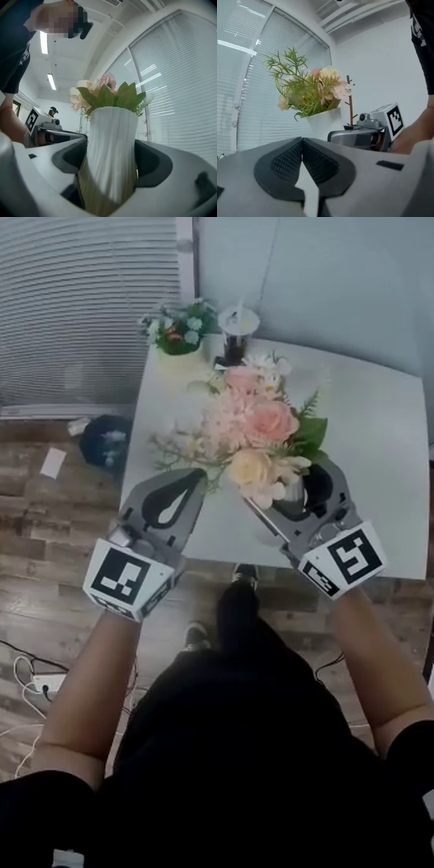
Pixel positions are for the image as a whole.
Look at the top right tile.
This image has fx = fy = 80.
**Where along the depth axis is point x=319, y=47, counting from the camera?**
109.5 centimetres.

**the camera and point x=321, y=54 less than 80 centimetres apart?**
No.

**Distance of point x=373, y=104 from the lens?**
117.8 centimetres.

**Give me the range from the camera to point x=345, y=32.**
142.6 centimetres.

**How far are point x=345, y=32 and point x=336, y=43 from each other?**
31.3 centimetres.

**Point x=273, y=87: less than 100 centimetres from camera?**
Yes.

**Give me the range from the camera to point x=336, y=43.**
152.9 centimetres.

